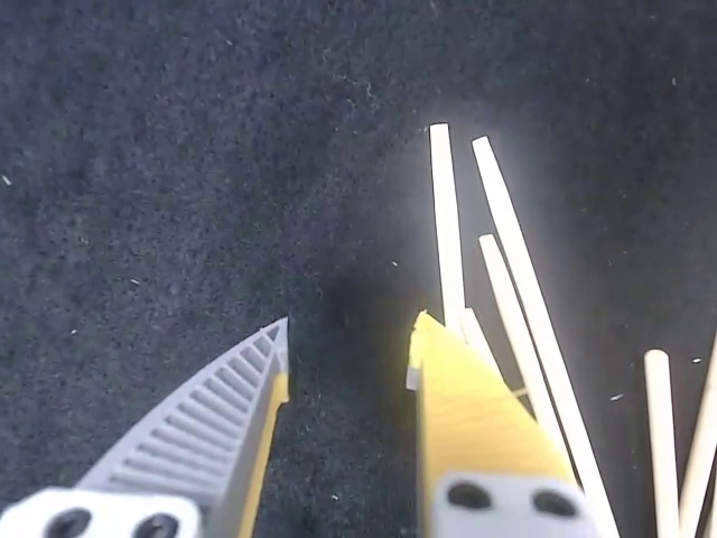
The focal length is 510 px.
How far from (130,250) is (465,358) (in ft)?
0.297

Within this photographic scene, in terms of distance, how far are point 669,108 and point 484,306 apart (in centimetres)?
7.1

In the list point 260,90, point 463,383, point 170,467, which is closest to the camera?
point 170,467

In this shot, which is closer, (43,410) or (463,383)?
(463,383)

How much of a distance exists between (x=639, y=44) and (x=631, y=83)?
0.033 feet

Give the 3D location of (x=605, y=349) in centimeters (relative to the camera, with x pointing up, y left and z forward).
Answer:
(-2.4, -7.3, 14.3)

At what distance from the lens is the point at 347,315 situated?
0.458ft

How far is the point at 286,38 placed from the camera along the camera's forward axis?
0.430ft

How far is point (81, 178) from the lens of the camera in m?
0.134

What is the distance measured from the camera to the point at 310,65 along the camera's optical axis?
13.2 cm

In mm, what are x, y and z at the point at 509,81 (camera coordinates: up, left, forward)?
(47, -43, 133)

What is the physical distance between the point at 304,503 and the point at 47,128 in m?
0.123

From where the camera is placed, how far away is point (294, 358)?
14.1cm

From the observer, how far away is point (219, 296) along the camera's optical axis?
0.454 feet

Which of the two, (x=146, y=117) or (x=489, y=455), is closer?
(x=489, y=455)

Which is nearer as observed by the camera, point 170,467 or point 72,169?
point 170,467

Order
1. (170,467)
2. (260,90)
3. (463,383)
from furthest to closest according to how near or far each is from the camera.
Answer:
(260,90) → (463,383) → (170,467)

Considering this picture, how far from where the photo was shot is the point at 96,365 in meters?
0.140

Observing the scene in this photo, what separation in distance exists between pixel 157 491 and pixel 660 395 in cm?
13.6

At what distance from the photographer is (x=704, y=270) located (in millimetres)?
142

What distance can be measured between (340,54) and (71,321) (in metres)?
0.101

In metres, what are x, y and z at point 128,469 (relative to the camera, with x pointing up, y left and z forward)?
(-0.033, 0.034, 0.081)

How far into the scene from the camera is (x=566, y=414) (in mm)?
143
